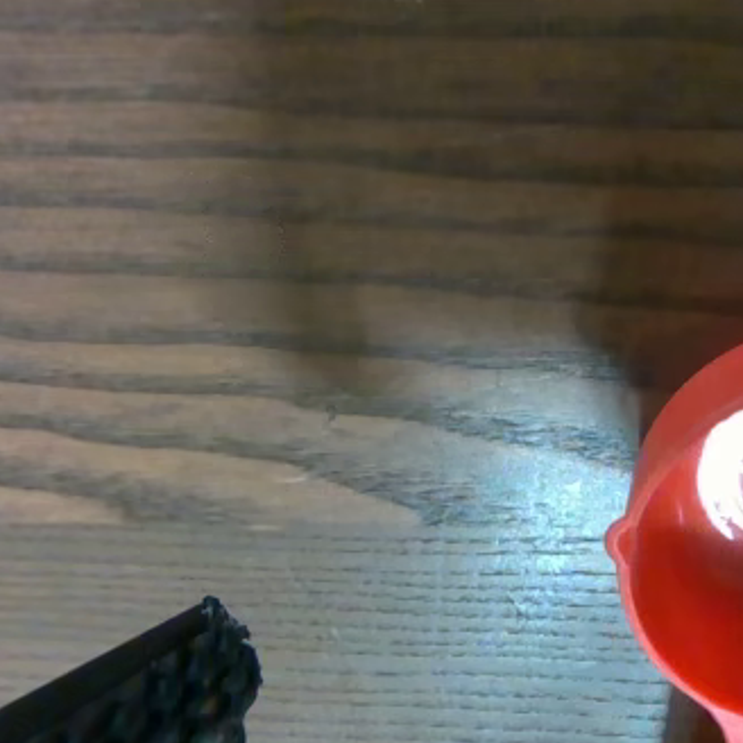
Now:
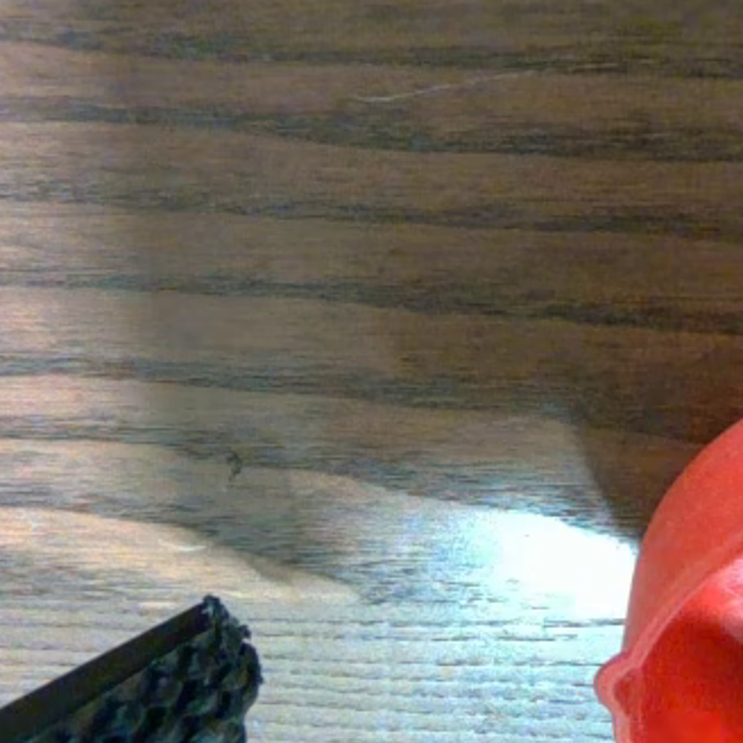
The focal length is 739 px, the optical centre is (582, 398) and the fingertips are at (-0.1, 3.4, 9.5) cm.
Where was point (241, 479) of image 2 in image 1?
[335, 424]
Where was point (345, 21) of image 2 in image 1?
[432, 90]
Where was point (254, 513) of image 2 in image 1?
[344, 451]
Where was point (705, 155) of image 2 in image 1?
[685, 183]
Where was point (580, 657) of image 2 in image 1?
[593, 567]
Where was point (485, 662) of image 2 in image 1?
[519, 572]
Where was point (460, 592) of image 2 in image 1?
[501, 514]
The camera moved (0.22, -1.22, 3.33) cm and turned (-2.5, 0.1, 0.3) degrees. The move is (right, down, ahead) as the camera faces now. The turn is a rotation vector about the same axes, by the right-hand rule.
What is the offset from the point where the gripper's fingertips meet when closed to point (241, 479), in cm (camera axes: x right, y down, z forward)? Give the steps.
Same point in image 1: (335, 424)
Lens distortion: small
Without the rotation = (335, 424) rotated by (2.5, -0.1, -0.3) degrees = (334, 393)
Shift in x = 334 - 241 = 93 px
Pixels from centre = 334 - 582 = -248 px
Depth = (focal length * move right - pixels from centre * move ahead) / shift = (739 * 0.22 - (-248) * 3.33) / 93 = (162.58 - (-825.84)) / 93 = 988.42 / 93 = 10.6 cm
Right of the camera = (x - centre x) * depth / focal length = (241 - 582) * 10.6 / 739 = -4.9 cm
Down from the camera = (y - centre y) * depth / focal length = (479 - 398) * 10.6 / 739 = 1.2 cm
From the fingertips = (right, down, depth) - fingertips = (-4.9, 1.2, 10.6) - (-0.1, 3.4, 9.5) = (-4.8, -2.2, 1.1) cm
Between the fingers? no
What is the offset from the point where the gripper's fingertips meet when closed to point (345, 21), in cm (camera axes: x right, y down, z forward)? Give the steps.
Same point in image 1: (432, 90)
Lens distortion: small
Without the rotation = (432, 90) rotated by (2.5, -0.1, -0.3) degrees = (426, 52)
Shift in x = 426 - 345 = 81 px
Pixels from centre = 426 - 582 = -156 px
Depth = (focal length * move right - pixels from centre * move ahead) / shift = (739 * 0.22 - (-156) * 3.33) / 81 = (162.58 - (-519.48)) / 81 = 682.06 / 81 = 8.4 cm
Right of the camera = (x - centre x) * depth / focal length = (345 - 582) * 8.4 / 739 = -2.7 cm
Down from the camera = (y - centre y) * depth / focal length = (21 - 398) * 8.4 / 739 = -4.3 cm
From the fingertips = (right, down, depth) - fingertips = (-2.7, -4.3, 8.4) - (-0.1, 3.4, 9.5) = (-2.6, -7.7, -1.1) cm
Between the fingers? no
